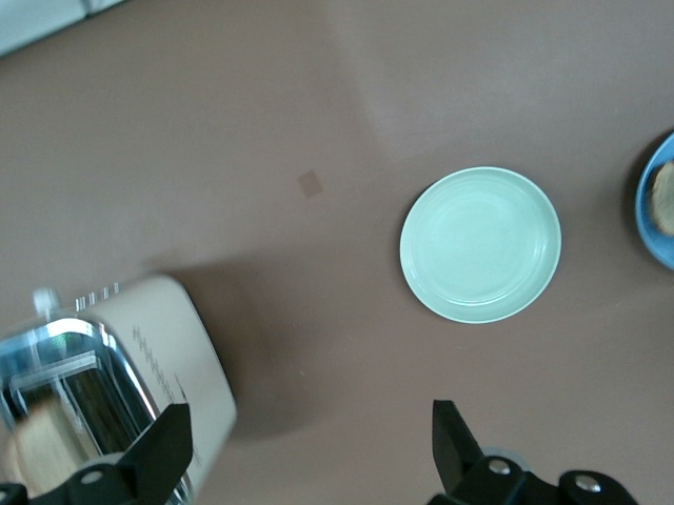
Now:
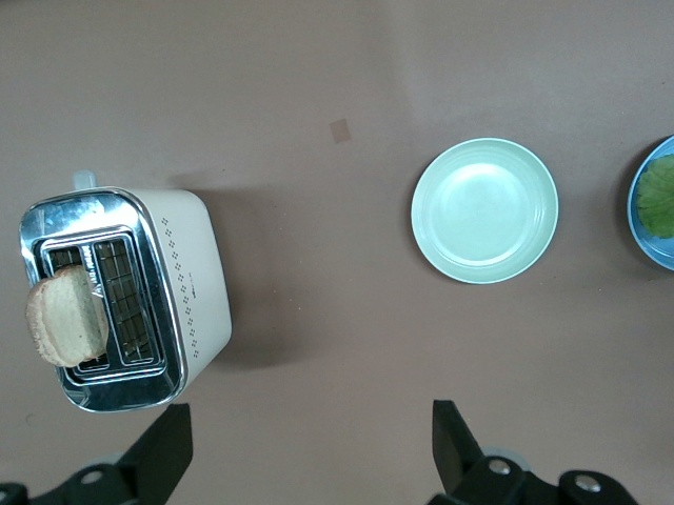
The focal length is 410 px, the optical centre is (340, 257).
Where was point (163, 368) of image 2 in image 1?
hidden
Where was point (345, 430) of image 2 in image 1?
[372, 486]
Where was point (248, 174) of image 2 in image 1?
[221, 245]
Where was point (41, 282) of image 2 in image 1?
[15, 432]
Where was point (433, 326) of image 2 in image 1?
[445, 369]
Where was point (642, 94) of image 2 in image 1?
[635, 87]
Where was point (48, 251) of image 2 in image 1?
[18, 388]
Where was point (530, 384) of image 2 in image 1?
[558, 412]
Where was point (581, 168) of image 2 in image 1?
[579, 179]
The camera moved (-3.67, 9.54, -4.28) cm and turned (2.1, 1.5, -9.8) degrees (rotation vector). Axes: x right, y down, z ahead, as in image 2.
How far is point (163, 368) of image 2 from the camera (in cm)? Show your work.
Match in image 1: hidden, so can't triangulate
Estimated depth ≈ 44.8 cm
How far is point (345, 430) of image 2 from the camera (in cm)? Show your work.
Match in image 1: (372, 486)
Lens distortion: small
With the camera's turn undone = (372, 486) rotated by (-2.1, -1.5, 9.8) degrees = (320, 507)
Parallax in y = 507 - 430 = 77 px
Pixels from centre = 507 - 257 = 250 px
Depth = (focal length · move down - pixels from centre · move ahead) / parallax = (410 · 9.54 - 250 · (-4.28)) / 77 = (3911.4 - (-1070)) / 77 = 4981.4 / 77 = 64.7 cm
